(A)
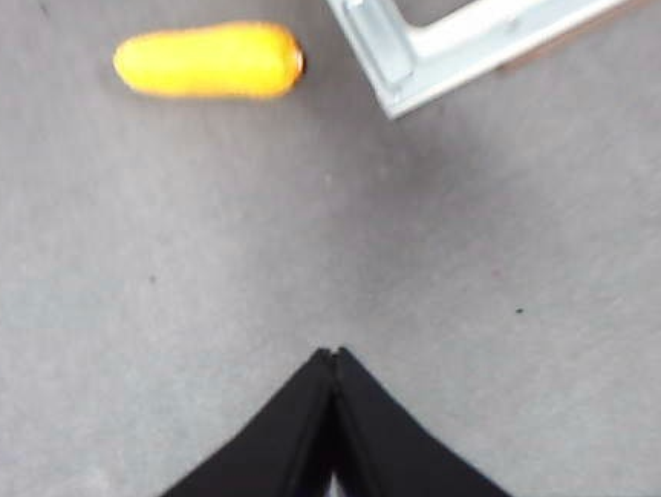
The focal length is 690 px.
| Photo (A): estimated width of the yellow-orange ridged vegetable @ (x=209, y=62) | 46 mm. |
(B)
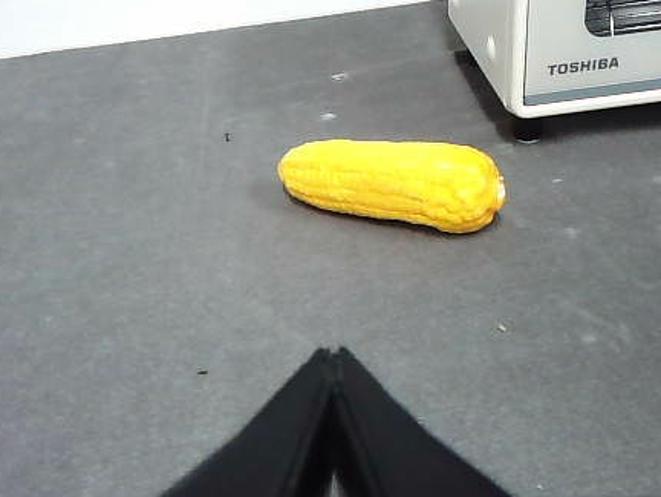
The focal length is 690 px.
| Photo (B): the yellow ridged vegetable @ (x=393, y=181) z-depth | 367 mm. |
